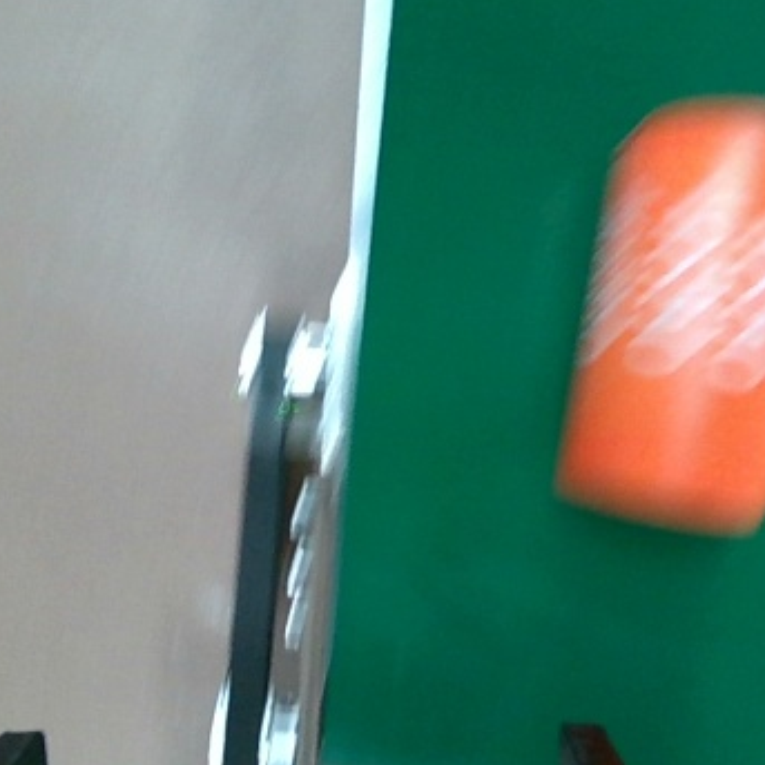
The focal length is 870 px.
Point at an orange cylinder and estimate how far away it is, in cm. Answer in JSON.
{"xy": [725, 192], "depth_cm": 18.5}
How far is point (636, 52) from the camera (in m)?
0.206
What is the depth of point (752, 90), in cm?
20.8
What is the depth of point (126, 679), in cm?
28.2
